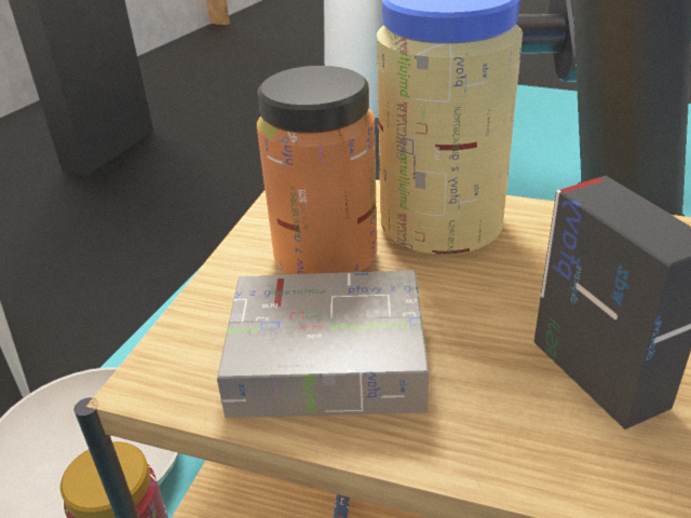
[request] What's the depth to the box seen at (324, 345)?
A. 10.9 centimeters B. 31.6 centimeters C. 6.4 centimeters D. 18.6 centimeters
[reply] B
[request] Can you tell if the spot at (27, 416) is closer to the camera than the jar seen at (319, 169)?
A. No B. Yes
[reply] A
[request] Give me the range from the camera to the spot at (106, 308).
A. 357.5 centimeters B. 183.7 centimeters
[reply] B
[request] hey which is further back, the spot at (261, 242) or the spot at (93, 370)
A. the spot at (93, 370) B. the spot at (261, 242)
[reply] A
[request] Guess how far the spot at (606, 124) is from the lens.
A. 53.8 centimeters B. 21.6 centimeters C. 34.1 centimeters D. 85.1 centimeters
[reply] A
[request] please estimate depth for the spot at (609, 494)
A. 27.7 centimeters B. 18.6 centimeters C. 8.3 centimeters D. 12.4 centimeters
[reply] A
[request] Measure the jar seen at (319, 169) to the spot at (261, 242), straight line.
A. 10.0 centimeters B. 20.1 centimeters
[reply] A
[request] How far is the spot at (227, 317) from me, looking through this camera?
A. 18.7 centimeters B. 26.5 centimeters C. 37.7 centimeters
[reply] C
